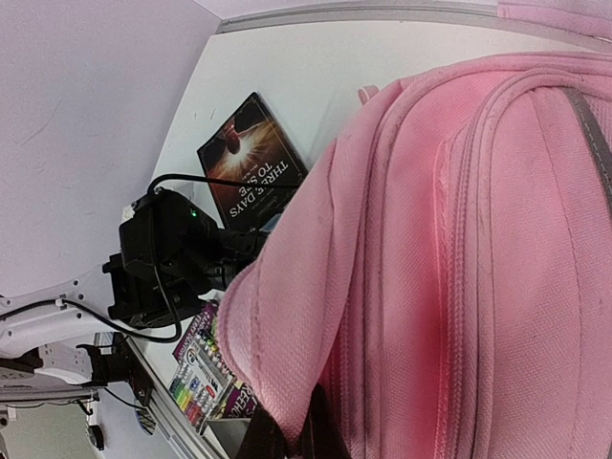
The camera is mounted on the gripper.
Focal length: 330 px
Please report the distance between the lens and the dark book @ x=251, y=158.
About 18.6 inches from the camera.
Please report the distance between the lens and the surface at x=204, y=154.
About 21.2 inches from the camera.
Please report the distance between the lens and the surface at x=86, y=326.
About 10.3 inches from the camera.
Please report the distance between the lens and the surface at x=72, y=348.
About 18.1 inches from the camera.
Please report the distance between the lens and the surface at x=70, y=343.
About 20.5 inches from the camera.
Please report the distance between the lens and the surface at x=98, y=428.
About 28.4 inches from the camera.
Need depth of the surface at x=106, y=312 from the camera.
About 10.4 inches from the camera.
